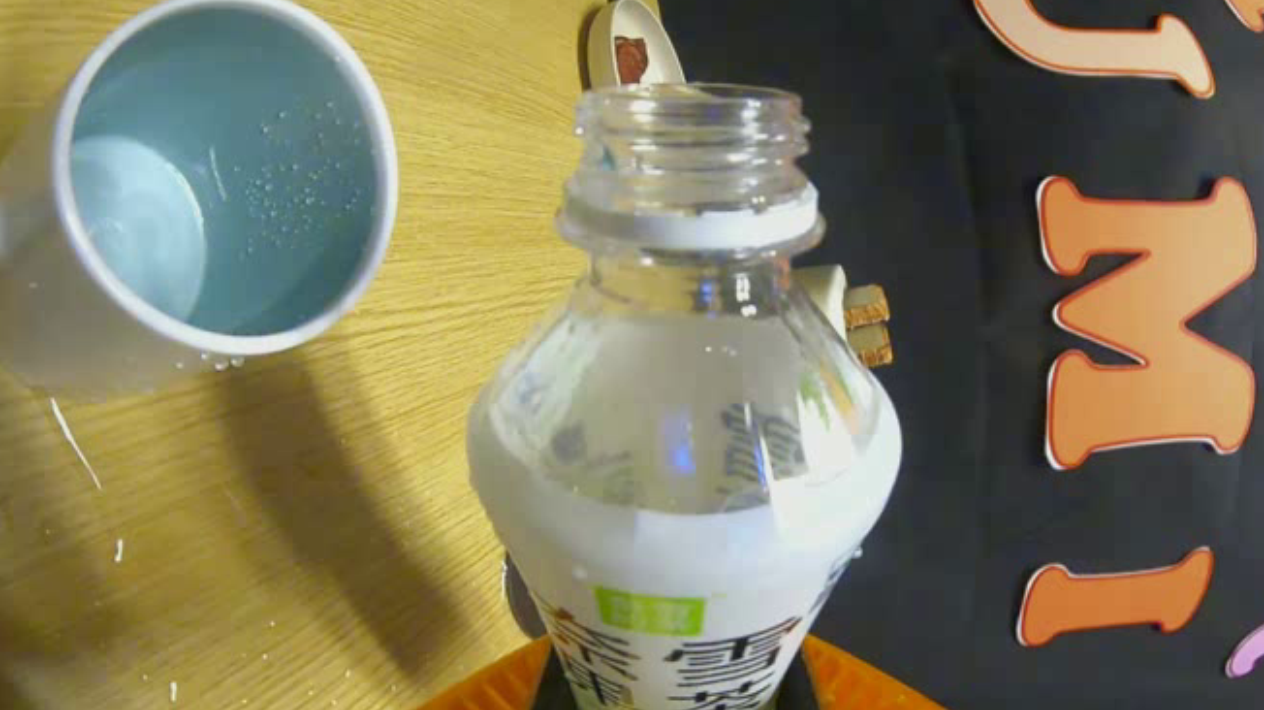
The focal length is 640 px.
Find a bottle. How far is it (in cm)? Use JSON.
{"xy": [677, 421], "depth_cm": 7.3}
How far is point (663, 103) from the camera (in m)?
0.063
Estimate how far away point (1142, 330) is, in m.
0.589
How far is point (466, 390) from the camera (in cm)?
29.8
